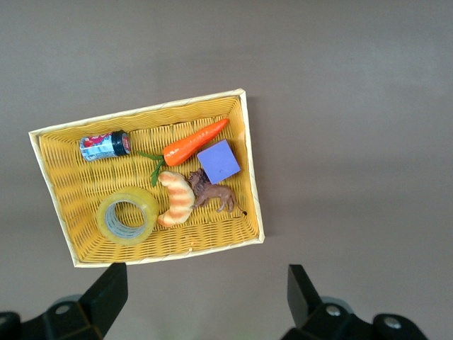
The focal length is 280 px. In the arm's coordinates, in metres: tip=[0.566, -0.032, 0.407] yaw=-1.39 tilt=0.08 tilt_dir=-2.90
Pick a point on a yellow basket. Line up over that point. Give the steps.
Yellow basket: pixel (141, 112)
Where the gripper would land: (219, 167)
Gap right in the image ≈ -0.132 m
Gap up in the image ≈ 0.098 m
Image right, in the arm's axes = (cos(yaw), sin(yaw)) = (cos(-1.39), sin(-1.39)) = (0.180, -0.984)
Image up, in the arm's axes = (-sin(yaw), cos(yaw)) = (0.984, 0.180)
Move = gap right · image right + gap up · image up = -0.132 · (0.180, -0.984) + 0.098 · (0.984, 0.180) = (0.073, 0.148) m
New position = tip + move = (0.566, -0.032) + (0.073, 0.148) = (0.639, 0.116) m
Distance to move = √(0.073² + 0.148²) = 0.165 m
Lined up to begin with (within 0.02 m)? 0.165 ≥ 0.02, so no
